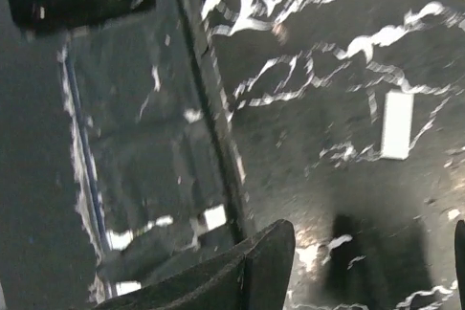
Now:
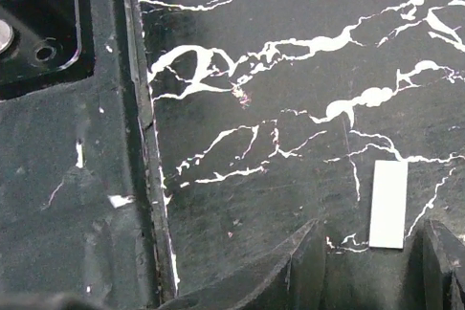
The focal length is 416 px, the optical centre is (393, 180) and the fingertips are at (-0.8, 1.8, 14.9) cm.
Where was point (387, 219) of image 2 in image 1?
[395, 137]
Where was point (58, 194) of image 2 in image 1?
[146, 109]
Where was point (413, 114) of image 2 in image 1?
[418, 53]
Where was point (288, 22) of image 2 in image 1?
out of view
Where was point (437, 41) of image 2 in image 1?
out of view
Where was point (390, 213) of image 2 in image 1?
[397, 133]
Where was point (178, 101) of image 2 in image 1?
[228, 38]
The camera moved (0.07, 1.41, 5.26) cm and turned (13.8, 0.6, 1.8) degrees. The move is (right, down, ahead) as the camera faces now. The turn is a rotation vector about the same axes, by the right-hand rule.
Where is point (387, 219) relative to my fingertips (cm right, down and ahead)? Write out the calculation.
In image 1: (395, 137)
Lens distortion: small
Corrected for the turn = (395, 137) rotated by (-13.8, -0.6, -1.8) degrees = (391, 238)
Parallax in y = 238 − 219 = 19 px
Pixels from centre = 238 − 180 = 58 px
Depth = (focal length × move down − pixels from centre × move ahead) / parallax = (416 × 1.41 − 58 × 5.26) / 19 = (586.56 − 305.08) / 19 = 281.48 / 19 = 14.8 cm
Right of the camera = (x − centre x) × depth / focal length = (387 − 393) × 14.8 / 416 = -0.2 cm
Down from the camera = (y − centre y) × depth / focal length = (219 − 180) × 14.8 / 416 = 1.4 cm
Offset = (right, down, depth) − fingertips = (-0.2, 1.4, 14.8) − (-0.8, 1.8, 14.9) = (0.6, -0.4, -0.1) cm
Would the fingertips close on that exact spot? yes
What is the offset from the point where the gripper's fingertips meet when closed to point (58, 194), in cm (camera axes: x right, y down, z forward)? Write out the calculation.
In image 1: (146, 109)
Lens distortion: small
Corrected for the turn = (146, 109) rotated by (-13.8, -0.6, -1.8) degrees = (142, 218)
Parallax in x = 142 − 58 = 84 px
Pixels from centre = 142 − 393 = -251 px
Depth = (focal length × move right − pixels from centre × move ahead) / parallax = (416 × 0.07 − (-251) × 5.26) / 84 = (29.12 − (-1320.26)) / 84 = 1349.38 / 84 = 16.1 cm
Right of the camera ≈ -13.2 cm
Down from the camera ≈ 0.6 cm
Offset = (right, down, depth) − fingertips = (-13.2, 0.6, 16.1) − (-0.8, 1.8, 14.9) = (-12.4, -1.2, 1.2) cm
Would the fingertips close on that exact spot? no
